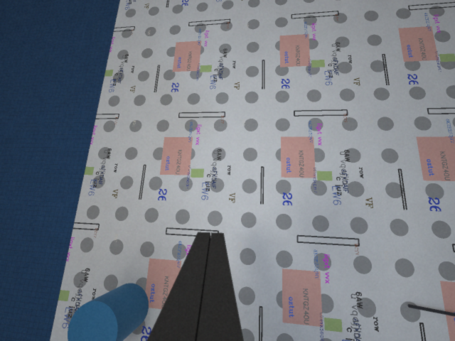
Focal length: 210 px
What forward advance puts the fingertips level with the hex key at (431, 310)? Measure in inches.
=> 1.4 in forward.
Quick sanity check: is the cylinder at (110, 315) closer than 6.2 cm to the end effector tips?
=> nope
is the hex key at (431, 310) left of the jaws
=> nope
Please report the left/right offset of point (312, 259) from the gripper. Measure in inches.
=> Approximately 3.9 in right.
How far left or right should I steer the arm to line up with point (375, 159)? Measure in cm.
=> Close to 17.7 cm right.
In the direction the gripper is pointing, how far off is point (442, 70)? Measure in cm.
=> Estimated 20.4 cm.
